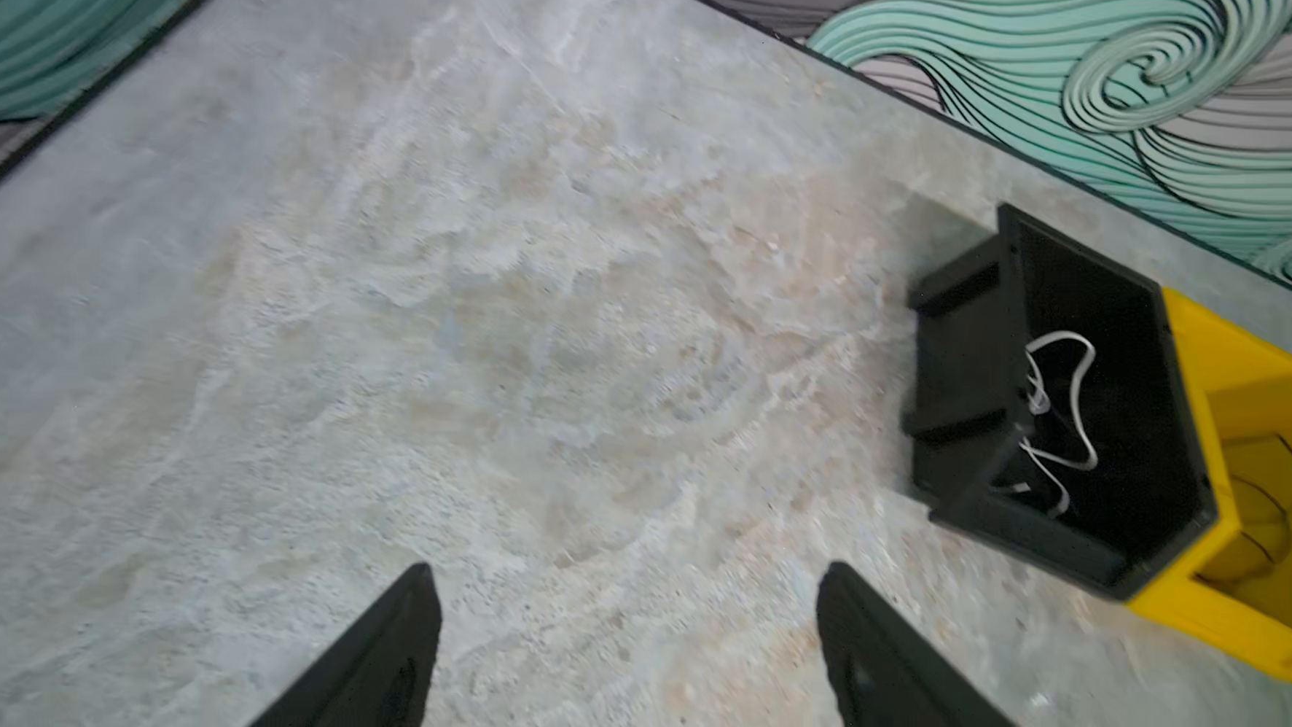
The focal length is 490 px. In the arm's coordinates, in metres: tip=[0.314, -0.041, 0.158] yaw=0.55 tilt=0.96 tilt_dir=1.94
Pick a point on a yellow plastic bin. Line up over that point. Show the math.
Yellow plastic bin: at (1208, 594)
Spot straight below the gripper: (538, 578)
Gap right in the picture ≈ 0.365 m
Gap up in the picture ≈ -0.010 m
Picture right, in the arm's axes = (cos(yaw), sin(yaw)) = (cos(0.55), sin(0.55)) = (0.853, 0.523)
Picture up, in the arm's axes = (-sin(yaw), cos(yaw)) = (-0.523, 0.853)
Move = gap right · picture right + gap up · picture up = 0.365 · (0.853, 0.523) + (-0.010) · (-0.523, 0.853) = (0.317, 0.182) m
Target = tip + move = (0.314, -0.041) + (0.317, 0.182) = (0.631, 0.141) m
Distance to move = √(0.317² + 0.182²) = 0.366 m
Already lined up (within 0.02 m)? 0.366 ≥ 0.02, so no
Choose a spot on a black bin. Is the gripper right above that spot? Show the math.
Black bin: at (1159, 506)
Spot straight below the gripper: (538, 578)
Gap right in the picture ≈ 0.320 m
Gap up in the picture ≈ 0.030 m
Picture right, in the arm's axes = (cos(yaw), sin(yaw)) = (cos(0.55), sin(0.55)) = (0.853, 0.523)
Picture up, in the arm's axes = (-sin(yaw), cos(yaw)) = (-0.523, 0.853)
Move = gap right · picture right + gap up · picture up = 0.320 · (0.853, 0.523) + 0.030 · (-0.523, 0.853) = (0.257, 0.193) m
Target = tip + move = (0.314, -0.041) + (0.257, 0.193) = (0.571, 0.152) m
Distance to move = √(0.257² + 0.193²) = 0.321 m
Lined up (within 0.02 m)? 0.321 ≥ 0.02, so no
